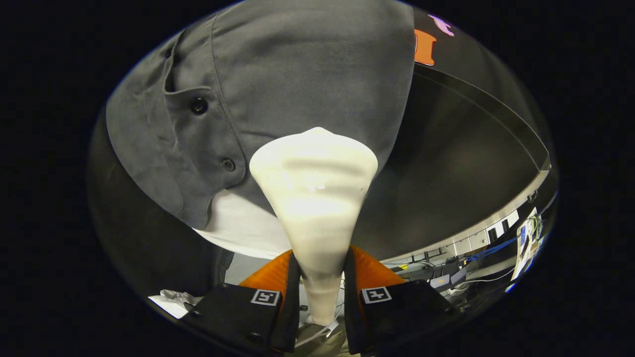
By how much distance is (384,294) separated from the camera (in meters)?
0.061

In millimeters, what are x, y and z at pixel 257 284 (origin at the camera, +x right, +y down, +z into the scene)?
(-40, 72, 78)

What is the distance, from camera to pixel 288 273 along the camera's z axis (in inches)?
3.81

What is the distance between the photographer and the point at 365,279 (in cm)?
8.5

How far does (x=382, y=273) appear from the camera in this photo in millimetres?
90

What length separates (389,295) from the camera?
0.193ft

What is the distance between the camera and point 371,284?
0.078 metres

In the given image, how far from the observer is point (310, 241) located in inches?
4.57

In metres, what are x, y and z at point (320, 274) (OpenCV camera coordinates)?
(-0.001, 0.083, 0.112)

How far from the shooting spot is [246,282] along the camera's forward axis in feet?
0.256

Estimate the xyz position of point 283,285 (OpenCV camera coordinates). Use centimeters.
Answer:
(-2.4, 7.2, 8.0)

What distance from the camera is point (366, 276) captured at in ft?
0.290
